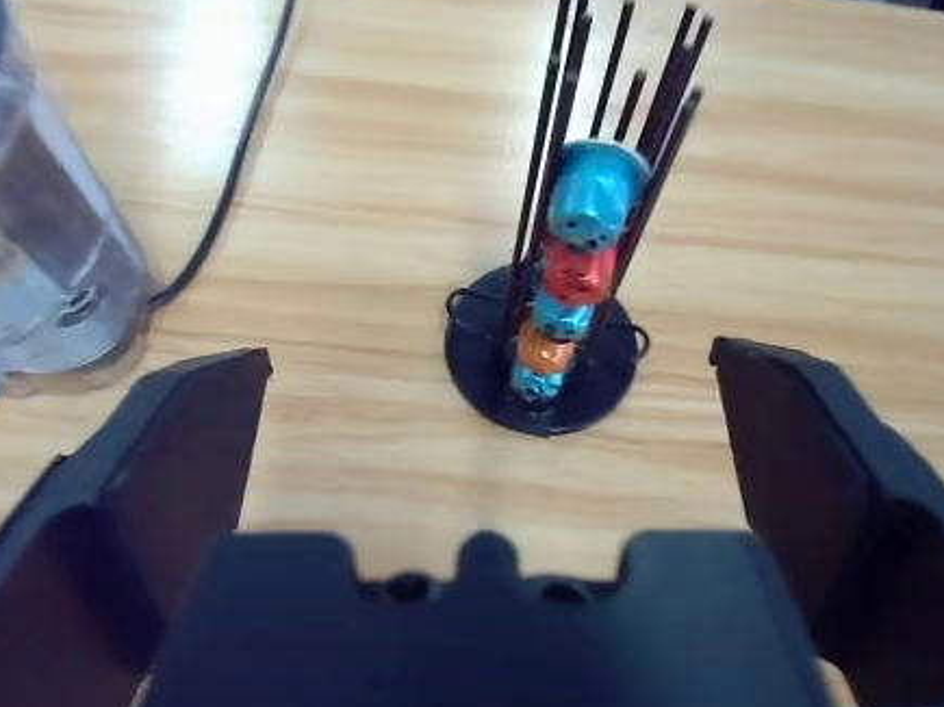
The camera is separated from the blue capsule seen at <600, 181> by twenty-one centimetres.
